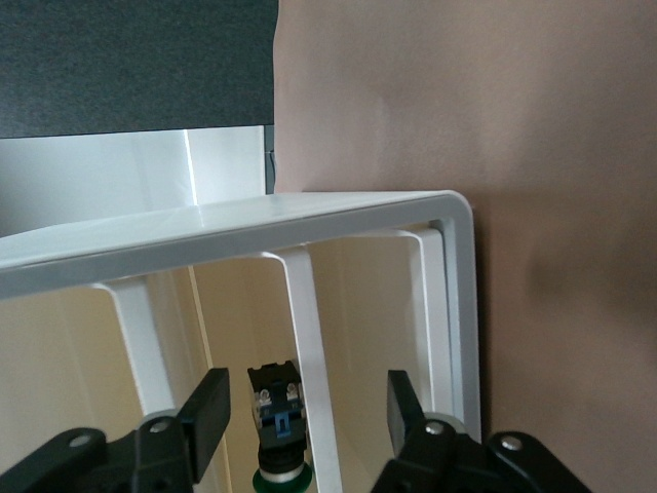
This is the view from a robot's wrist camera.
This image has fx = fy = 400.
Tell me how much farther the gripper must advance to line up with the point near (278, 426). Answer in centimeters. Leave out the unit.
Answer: 7.1
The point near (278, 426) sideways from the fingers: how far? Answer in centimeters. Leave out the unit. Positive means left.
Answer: +2.2
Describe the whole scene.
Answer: A white, round-cornered bin or housing with open compartments stands against a plain brownish-pink surface. Inside it is a small black device with a blue part and a green base, and black gripper fingers reach in from the bottom edge. A dark grey panel and a pale, shiny surface are visible at the upper left.
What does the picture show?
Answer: It shows black gripper fingers near a small black and green device inside a white compartmented bin or housing.
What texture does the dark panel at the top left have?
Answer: It has a fine, speckled, fabric-like texture.
